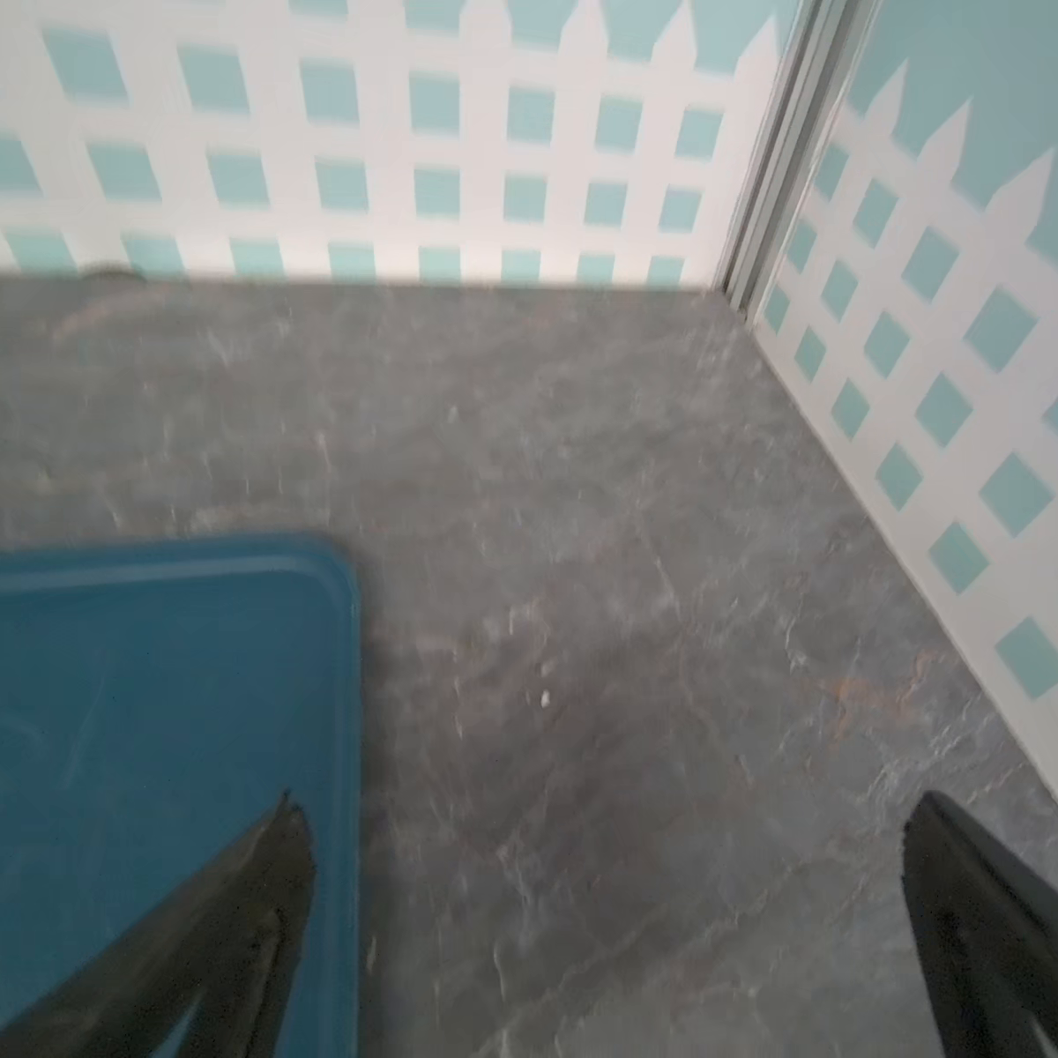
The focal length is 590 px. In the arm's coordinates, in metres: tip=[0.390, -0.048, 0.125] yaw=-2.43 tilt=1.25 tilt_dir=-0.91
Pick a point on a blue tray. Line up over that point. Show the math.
Blue tray: at (40, 721)
Spot straight below the gripper: (541, 987)
Error right in the image ≈ -0.172 m
Error up in the image ≈ 0.060 m
Image right, in the arm's axes = (cos(yaw), sin(yaw)) = (cos(-2.43), sin(-2.43)) = (-0.757, -0.653)
Image up, in the arm's axes = (-sin(yaw), cos(yaw)) = (0.653, -0.757)
Move = error right × image right + error up × image up = -0.172 × (-0.757, -0.653) + 0.060 × (0.653, -0.757) = (0.169, 0.067) m
Goal = tip + move = (0.390, -0.048) + (0.169, 0.067) = (0.559, 0.019) m
Length of the move = √(0.169² + 0.067²) = 0.182 m
Lined up before the move (within 0.02 m)? 0.182 ≥ 0.02, so no
